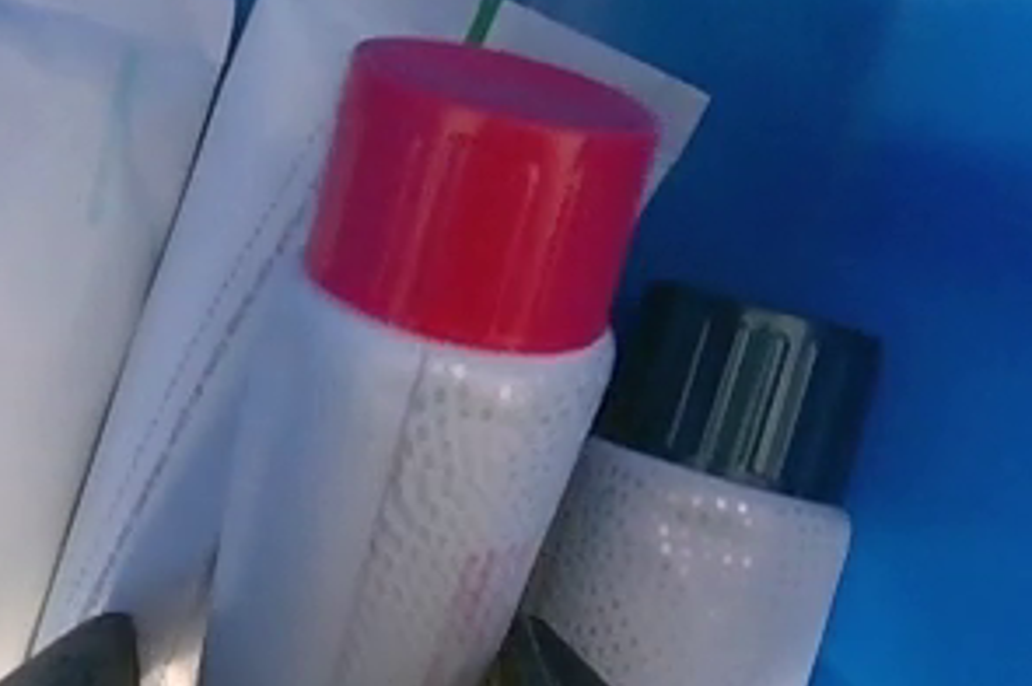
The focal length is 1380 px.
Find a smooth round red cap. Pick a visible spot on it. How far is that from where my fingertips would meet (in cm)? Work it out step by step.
Where the fingertips would meet: at (308, 646), depth ≈ 14.9 cm
Smooth round red cap: at (484, 169), depth ≈ 10.8 cm
Ahead = object depth - fingertip depth = 10.8 - 14.9 = -4.1 cm
Right of the fingertips ≈ 1.5 cm
Down from the fingertips ≈ -4.2 cm
Straight-line distance = √(ahead² + right² + down²) = √((-4.1)² + 1.5² + (-4.2)²) = 6.1 cm
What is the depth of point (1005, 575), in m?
0.13
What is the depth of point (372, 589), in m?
0.12
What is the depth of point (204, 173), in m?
0.15
